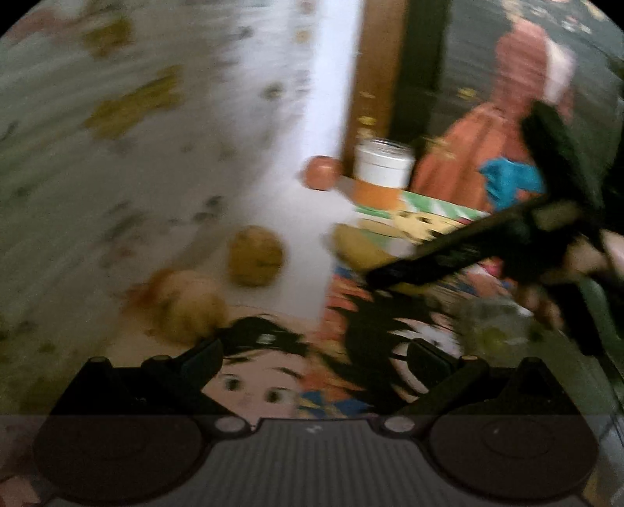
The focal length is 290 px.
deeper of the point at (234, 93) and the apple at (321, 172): the apple at (321, 172)
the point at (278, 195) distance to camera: 432 mm
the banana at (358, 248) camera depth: 290 mm
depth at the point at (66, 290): 103 mm
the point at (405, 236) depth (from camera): 387 mm
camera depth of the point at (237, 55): 199 mm
